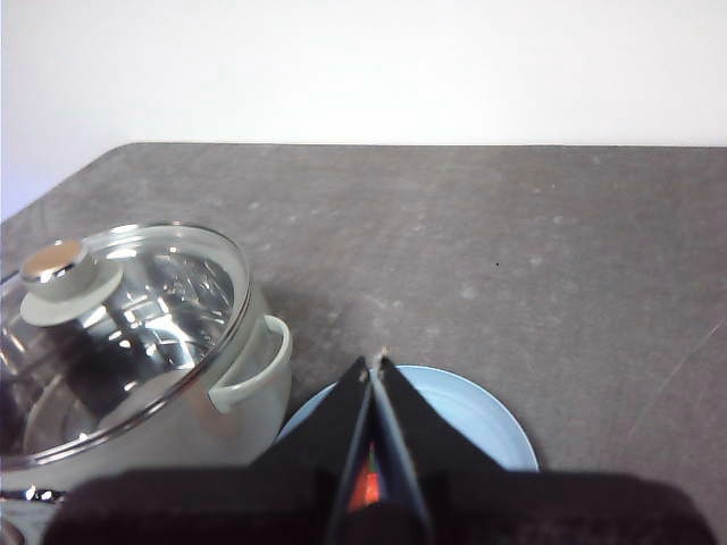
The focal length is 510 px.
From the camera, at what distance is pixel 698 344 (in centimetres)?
44.1

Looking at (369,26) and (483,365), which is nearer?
(483,365)

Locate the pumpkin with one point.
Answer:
[366,492]

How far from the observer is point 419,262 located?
23.13 inches

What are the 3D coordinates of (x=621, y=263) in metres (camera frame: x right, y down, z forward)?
(0.258, -0.007, 0.533)

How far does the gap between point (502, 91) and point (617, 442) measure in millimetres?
513

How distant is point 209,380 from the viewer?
1.077ft

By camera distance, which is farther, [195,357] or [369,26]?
[369,26]

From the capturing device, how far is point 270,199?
2.472 feet

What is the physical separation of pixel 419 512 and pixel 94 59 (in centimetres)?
105.8

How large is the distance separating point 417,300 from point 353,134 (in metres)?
0.41

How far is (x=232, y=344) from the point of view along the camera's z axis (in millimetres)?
346

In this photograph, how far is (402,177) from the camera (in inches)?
29.28

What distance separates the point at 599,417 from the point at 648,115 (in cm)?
46.6

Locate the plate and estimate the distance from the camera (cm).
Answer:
[477,421], 40.6 cm

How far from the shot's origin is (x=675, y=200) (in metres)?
0.60

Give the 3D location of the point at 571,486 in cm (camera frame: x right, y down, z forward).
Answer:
(2.2, 2.4, 5.6)

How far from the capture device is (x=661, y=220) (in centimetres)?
57.5

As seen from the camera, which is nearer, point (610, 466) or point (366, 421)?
point (366, 421)
